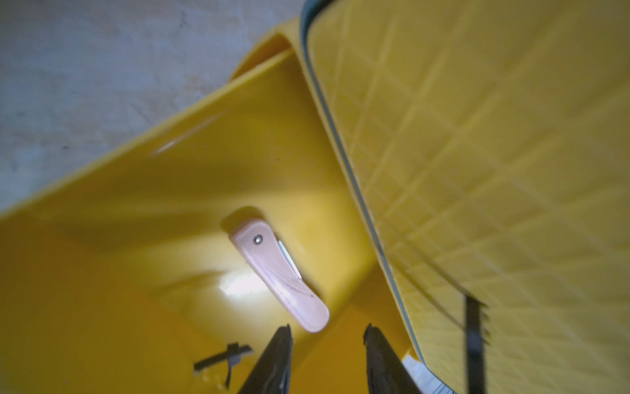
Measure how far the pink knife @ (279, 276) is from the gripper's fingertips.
51 mm
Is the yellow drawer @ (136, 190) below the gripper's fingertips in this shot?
no
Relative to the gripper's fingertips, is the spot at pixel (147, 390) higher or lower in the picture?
lower
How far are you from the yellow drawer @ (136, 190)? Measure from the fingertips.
102 mm
